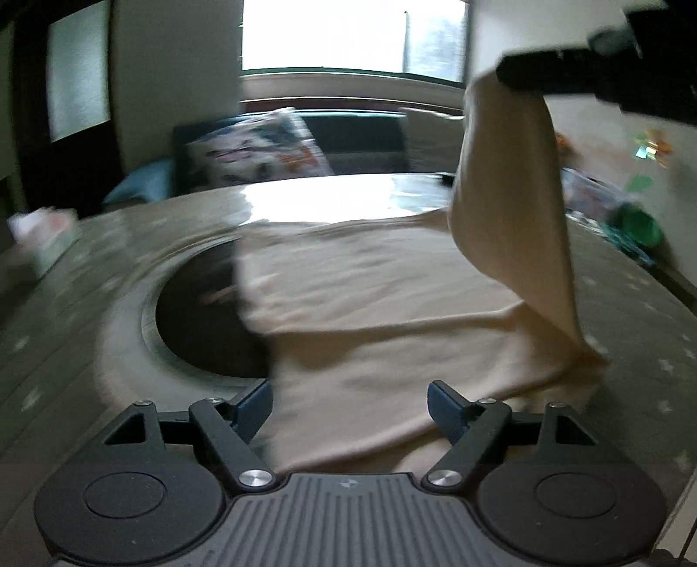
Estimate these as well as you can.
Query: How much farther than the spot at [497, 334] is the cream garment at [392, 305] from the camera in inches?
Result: 1.5 inches.
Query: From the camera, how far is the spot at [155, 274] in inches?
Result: 12.2 inches.
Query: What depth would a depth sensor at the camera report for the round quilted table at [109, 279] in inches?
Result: 11.6 inches.
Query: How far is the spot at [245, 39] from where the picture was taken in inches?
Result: 69.3 inches.
